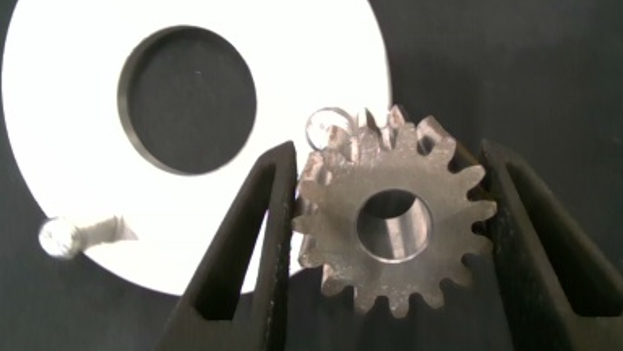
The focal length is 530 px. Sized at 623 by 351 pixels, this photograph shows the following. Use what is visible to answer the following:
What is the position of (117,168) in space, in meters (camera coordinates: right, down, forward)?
(-0.067, -0.003, 0.187)

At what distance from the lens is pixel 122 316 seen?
0.673ft

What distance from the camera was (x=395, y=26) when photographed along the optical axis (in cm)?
17.3

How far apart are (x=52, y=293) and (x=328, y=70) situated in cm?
13.9

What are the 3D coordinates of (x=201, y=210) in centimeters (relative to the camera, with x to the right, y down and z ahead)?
(-3.8, 1.2, 18.4)

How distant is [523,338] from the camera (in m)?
0.089

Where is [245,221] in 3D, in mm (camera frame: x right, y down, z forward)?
(-12, 8, 96)

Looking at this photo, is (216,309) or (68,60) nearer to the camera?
(216,309)

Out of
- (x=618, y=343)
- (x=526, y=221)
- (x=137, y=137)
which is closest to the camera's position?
(x=618, y=343)

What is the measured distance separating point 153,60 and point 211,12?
3.0 centimetres

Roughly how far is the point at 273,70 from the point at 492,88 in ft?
0.235

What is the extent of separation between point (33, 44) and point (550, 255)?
0.175 m

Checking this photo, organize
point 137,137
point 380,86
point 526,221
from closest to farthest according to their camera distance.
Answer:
point 526,221 < point 380,86 < point 137,137

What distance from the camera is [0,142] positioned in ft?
0.666

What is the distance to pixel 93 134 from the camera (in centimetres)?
18.7

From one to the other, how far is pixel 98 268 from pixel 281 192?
0.432 feet

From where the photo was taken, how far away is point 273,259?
8.7 cm

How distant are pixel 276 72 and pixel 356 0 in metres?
0.033

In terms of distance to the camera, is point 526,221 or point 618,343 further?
point 526,221

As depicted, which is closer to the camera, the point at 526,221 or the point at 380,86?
the point at 526,221

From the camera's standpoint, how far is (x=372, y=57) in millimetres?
164

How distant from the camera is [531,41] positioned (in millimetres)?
166

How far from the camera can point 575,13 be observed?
163mm
